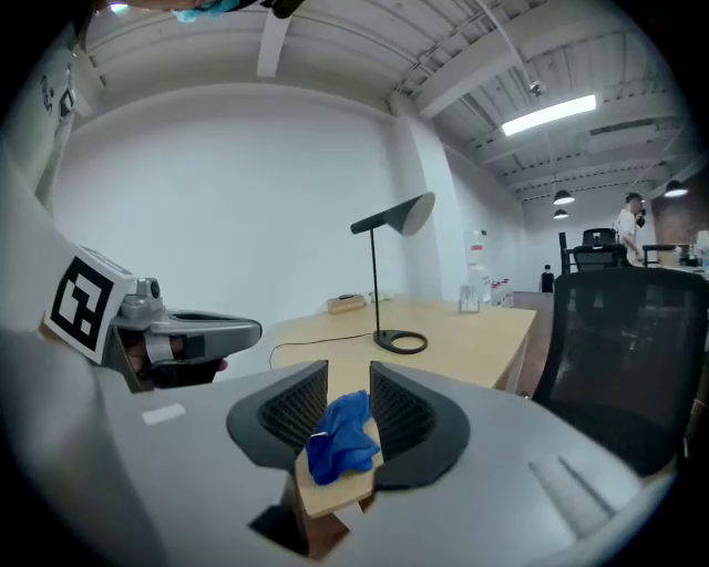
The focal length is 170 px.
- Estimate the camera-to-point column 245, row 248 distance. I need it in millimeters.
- The camera is 926 millimeters from point column 245, row 248.
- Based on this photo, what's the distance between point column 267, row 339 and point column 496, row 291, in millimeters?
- Best guess: 2974 millimeters.
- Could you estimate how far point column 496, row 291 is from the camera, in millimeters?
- Close to 2093 millimeters.
